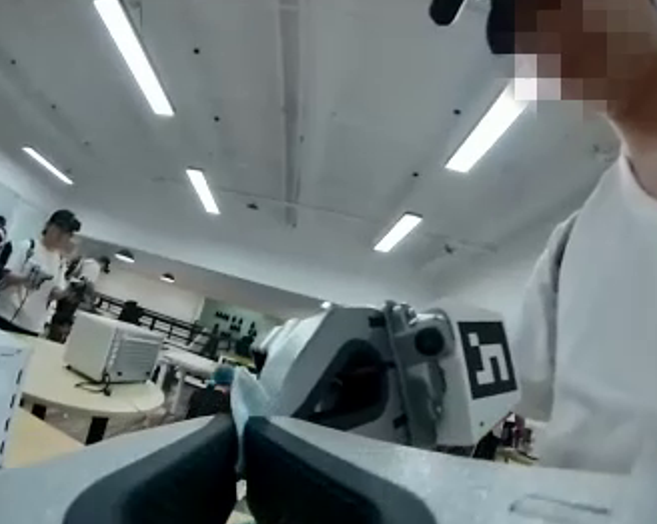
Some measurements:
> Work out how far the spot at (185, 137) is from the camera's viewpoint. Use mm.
About 3954 millimetres from the camera.
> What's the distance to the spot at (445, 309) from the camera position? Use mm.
It's 214 millimetres away.
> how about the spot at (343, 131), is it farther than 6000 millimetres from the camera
nope
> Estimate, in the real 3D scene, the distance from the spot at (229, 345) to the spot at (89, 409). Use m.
Around 4.881 metres, point to point.
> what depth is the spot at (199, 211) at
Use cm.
The spot at (199, 211) sits about 533.5 centimetres away.
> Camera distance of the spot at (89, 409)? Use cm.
The depth is 73.4 centimetres.
